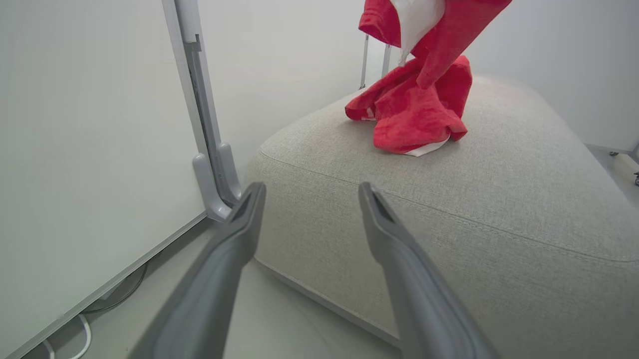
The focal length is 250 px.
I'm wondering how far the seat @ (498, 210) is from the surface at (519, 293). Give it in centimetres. 8.5 cm
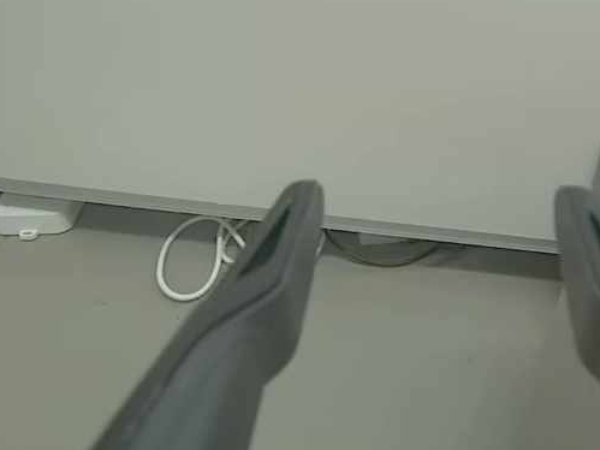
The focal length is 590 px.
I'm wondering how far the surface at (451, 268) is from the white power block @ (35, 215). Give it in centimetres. 53.5 cm
